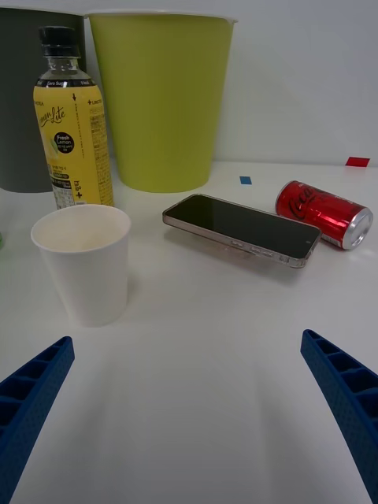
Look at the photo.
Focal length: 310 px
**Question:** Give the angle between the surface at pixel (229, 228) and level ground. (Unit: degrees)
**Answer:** 1 deg

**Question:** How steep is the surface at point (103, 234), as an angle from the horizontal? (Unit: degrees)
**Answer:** 85 deg

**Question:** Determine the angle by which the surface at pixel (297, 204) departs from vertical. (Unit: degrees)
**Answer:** 27 deg

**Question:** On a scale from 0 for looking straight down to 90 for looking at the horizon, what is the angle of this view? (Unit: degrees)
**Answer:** 56 deg

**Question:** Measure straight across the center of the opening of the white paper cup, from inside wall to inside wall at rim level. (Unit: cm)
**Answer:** 6 cm

